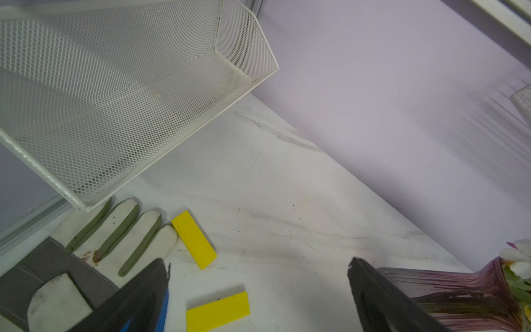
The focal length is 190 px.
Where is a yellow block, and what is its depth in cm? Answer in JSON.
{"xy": [200, 248], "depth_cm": 30.8}
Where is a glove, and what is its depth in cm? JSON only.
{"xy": [104, 243], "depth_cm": 26.7}
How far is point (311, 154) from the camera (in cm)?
55.2
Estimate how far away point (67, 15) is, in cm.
17.6
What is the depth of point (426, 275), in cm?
32.1
